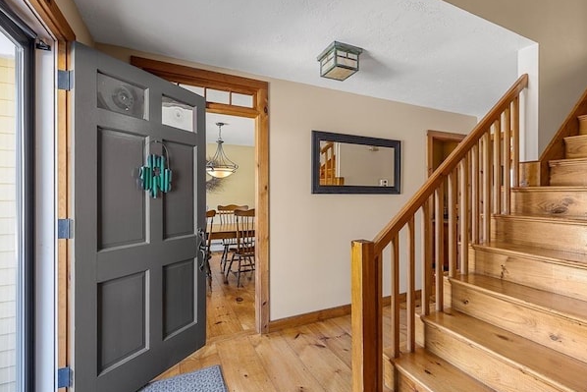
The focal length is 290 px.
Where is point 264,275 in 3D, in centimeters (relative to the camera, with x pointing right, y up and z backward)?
(-26, -70, -259)

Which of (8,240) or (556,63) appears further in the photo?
(556,63)

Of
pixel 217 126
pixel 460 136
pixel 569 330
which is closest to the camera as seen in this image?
pixel 569 330

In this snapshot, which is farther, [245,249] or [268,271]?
[245,249]

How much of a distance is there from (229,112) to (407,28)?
1.49 metres

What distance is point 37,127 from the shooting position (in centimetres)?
151

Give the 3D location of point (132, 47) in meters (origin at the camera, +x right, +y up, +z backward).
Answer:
(-1.17, 1.08, -2.13)

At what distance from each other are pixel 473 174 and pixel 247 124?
3557 mm

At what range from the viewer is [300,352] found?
2287 mm

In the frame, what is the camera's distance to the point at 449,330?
1516 mm

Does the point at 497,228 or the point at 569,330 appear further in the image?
the point at 497,228

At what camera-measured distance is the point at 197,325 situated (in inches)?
88.9

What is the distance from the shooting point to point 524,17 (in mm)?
2056

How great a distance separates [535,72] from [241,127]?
12.7 ft

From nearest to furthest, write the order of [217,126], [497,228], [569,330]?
[569,330], [497,228], [217,126]

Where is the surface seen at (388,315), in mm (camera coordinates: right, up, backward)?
(948, -1199, -2925)

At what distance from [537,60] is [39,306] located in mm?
3541

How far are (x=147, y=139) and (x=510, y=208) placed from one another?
257 centimetres

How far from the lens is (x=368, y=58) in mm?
2312

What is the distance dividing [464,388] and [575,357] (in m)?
0.47

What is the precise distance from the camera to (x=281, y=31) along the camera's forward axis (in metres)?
1.95

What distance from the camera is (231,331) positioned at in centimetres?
263

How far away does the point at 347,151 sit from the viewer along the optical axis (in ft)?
9.91
